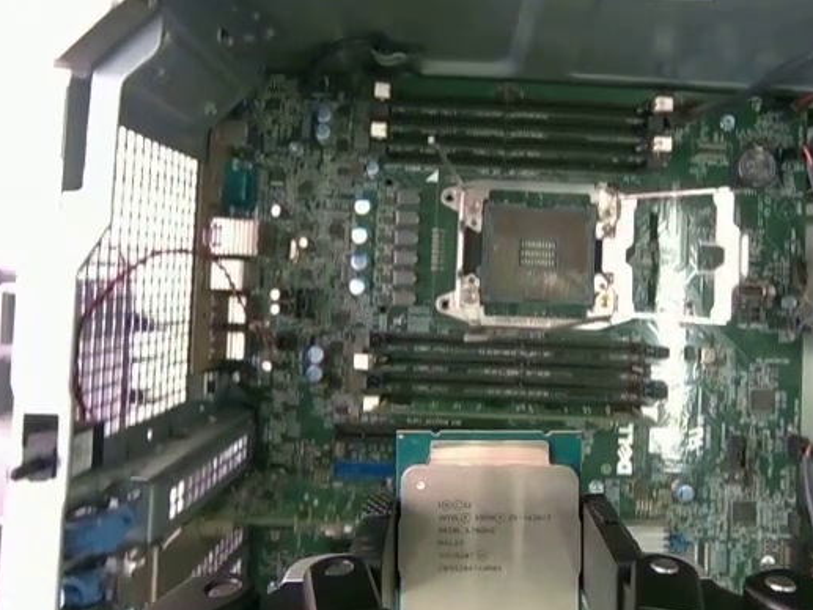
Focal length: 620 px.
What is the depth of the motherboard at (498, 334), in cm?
32.1
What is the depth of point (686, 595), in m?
0.097
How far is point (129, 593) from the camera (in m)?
0.210
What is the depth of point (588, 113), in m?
0.327
